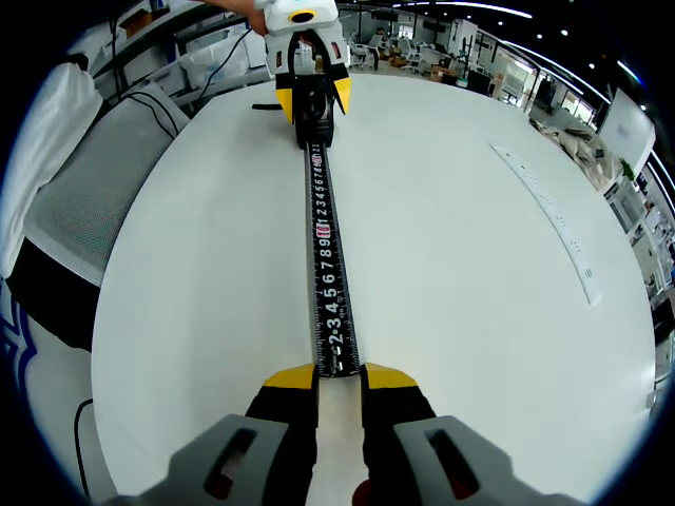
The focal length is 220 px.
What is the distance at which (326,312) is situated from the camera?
13.2cm

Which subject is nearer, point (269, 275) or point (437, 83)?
point (269, 275)

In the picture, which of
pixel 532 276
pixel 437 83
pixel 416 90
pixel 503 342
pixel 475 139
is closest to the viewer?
pixel 503 342

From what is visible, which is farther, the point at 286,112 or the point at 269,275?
the point at 286,112

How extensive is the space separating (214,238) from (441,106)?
0.49 m

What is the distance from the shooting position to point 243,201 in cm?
19.8

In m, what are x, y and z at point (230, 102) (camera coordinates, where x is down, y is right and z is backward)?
(-0.375, -0.264, -0.384)

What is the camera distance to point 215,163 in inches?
9.35

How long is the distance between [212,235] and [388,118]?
304mm

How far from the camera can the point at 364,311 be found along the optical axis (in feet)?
0.48

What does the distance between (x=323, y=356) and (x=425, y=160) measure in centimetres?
24.0

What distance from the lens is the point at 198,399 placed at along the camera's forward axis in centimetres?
10.9

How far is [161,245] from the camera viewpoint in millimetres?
173

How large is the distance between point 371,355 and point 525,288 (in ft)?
0.51

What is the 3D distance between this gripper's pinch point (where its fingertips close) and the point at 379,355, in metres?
0.02

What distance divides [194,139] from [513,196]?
0.50 metres

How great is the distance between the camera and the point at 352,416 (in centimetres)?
11.0

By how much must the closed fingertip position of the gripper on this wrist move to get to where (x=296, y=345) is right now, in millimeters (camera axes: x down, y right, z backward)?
(-7, -33, -8)

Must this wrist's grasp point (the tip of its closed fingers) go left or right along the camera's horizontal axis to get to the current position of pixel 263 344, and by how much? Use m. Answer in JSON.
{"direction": "left", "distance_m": 0.055}

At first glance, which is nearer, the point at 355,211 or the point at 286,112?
the point at 355,211

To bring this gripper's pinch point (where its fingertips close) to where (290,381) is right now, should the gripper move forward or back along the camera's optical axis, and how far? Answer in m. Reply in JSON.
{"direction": "back", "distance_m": 0.039}

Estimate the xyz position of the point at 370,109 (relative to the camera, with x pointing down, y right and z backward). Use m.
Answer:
(-0.261, 0.050, -0.319)

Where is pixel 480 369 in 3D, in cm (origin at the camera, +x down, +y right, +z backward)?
(7.7, 9.8, -12.2)

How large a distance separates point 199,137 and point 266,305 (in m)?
0.35

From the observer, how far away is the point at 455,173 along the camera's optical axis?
8.96 inches

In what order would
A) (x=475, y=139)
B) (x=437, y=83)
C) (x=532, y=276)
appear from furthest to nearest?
1. (x=437, y=83)
2. (x=475, y=139)
3. (x=532, y=276)

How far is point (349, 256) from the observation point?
0.17 m
